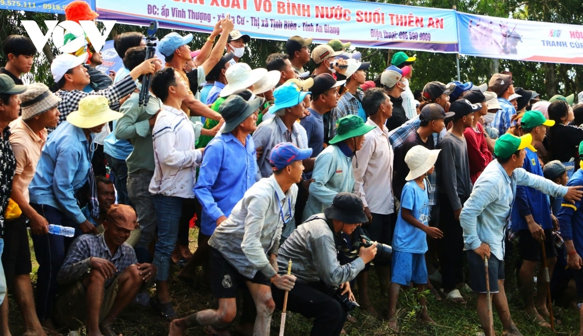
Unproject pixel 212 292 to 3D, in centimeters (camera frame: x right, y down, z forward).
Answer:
(-67, 105, 573)

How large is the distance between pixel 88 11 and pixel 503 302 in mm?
4922

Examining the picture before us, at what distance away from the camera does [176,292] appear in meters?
6.38

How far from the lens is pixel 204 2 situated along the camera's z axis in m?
9.21

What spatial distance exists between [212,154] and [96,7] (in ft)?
13.3

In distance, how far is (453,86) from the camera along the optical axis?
7836mm

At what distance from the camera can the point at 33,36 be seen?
20.5 feet

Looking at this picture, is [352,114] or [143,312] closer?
[143,312]

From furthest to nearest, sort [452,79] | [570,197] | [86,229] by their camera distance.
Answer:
[452,79] > [570,197] > [86,229]

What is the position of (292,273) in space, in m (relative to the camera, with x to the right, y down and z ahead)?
(0.01, 0.81, 5.23)

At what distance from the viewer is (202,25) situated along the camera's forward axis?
9211 mm

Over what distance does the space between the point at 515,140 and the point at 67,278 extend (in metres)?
3.95

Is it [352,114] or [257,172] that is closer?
[257,172]

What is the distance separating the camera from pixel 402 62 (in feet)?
28.6

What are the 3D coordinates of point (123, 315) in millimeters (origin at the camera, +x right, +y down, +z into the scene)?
(-1415, 1243, 5723)

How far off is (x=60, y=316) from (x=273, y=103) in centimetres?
283

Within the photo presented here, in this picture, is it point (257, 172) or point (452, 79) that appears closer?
point (257, 172)

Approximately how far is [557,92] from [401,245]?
14.5 metres

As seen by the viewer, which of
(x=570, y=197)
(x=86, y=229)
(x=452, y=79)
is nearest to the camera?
(x=86, y=229)

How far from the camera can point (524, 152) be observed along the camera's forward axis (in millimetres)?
6145

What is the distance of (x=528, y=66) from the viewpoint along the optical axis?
18.6 m

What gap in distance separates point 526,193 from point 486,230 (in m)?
1.18

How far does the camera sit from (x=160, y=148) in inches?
214
